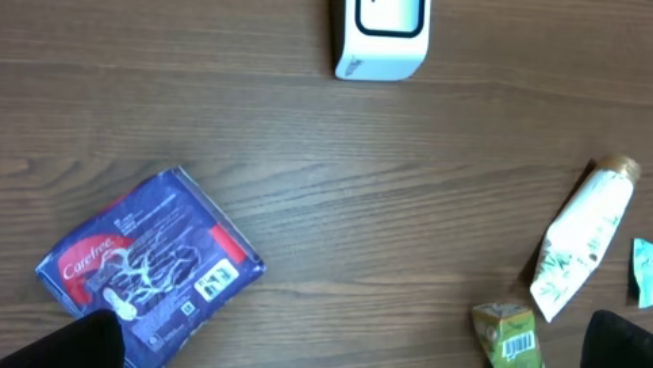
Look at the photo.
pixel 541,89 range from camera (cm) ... 54.5
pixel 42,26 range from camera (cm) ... 41.1
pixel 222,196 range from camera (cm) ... 43.0
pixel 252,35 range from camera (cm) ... 45.9
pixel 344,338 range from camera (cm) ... 44.1
